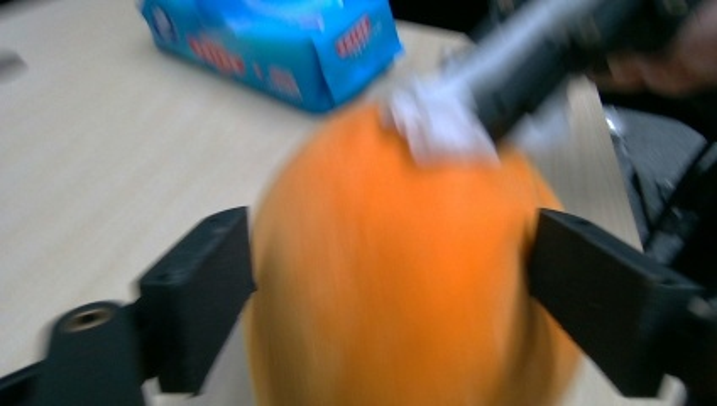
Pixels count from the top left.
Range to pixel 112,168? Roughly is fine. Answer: Roughly 24 cm
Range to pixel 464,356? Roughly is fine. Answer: Roughly 9 cm
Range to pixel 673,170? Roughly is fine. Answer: Roughly 134 cm
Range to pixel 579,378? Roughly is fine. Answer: Roughly 17 cm
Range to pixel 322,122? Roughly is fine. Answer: Roughly 29 cm
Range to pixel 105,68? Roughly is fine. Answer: Roughly 32 cm
